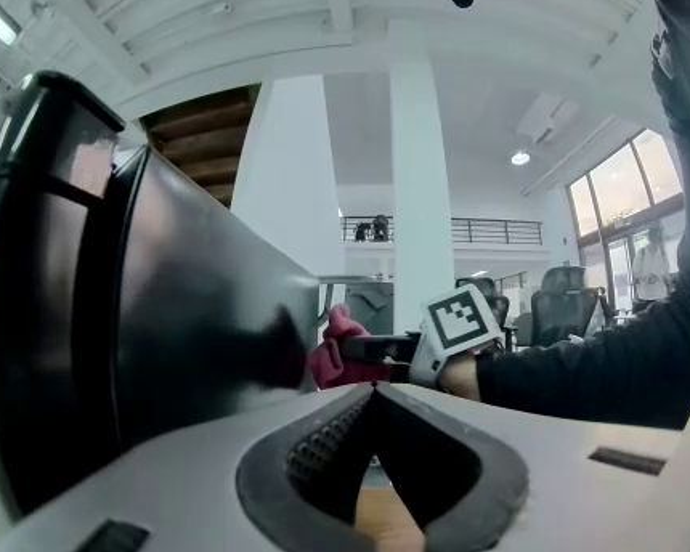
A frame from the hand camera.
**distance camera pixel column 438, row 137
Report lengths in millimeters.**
about 926 mm

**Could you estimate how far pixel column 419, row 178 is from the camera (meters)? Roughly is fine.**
about 0.91 m

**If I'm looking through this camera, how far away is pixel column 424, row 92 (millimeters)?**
about 973 mm

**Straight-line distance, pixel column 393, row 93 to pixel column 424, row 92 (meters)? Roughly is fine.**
about 0.15 m

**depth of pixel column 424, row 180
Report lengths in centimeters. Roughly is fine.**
about 91 cm

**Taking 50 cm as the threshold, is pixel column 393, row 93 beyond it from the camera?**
yes

